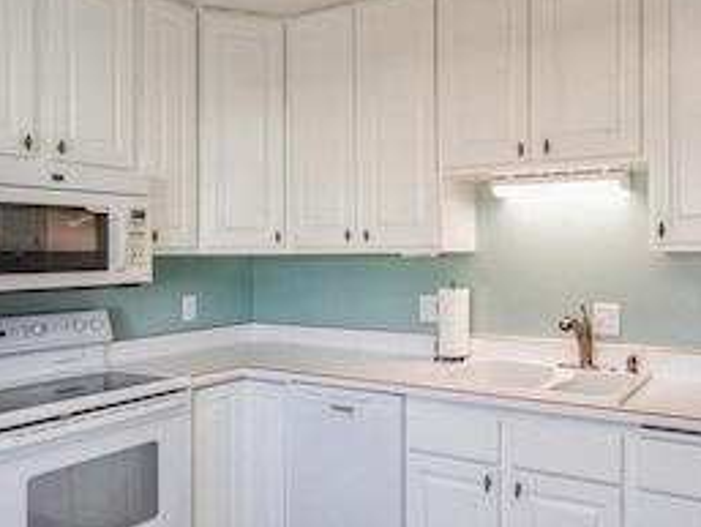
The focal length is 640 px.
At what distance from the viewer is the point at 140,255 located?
2804 mm

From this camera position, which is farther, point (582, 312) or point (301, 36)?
point (301, 36)

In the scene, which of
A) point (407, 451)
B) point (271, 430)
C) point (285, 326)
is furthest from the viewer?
point (285, 326)

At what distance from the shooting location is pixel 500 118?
2387mm

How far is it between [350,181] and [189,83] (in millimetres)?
844

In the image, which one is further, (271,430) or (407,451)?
(271,430)

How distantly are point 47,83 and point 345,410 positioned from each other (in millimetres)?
1624

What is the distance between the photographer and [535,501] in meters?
2.05

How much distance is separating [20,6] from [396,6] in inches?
53.2

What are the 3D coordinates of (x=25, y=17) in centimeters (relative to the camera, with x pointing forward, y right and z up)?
(253, -108, 89)

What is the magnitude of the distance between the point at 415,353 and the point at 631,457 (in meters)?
1.34

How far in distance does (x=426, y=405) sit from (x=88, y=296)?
1.59m

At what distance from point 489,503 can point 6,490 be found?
1.46 metres

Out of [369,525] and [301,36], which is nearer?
[369,525]

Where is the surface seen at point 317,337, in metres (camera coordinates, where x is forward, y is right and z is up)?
(3.45, -0.11, -0.37)

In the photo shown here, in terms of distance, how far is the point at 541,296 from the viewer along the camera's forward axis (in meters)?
2.61

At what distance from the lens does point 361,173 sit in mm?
2880

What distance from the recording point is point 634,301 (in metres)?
2.34

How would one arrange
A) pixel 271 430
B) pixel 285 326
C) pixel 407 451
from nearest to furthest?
1. pixel 407 451
2. pixel 271 430
3. pixel 285 326

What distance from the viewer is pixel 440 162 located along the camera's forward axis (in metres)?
2.59

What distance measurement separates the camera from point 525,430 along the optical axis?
207 centimetres

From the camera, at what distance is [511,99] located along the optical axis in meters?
2.35

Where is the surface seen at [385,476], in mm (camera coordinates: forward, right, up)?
(2441, 174, -779)
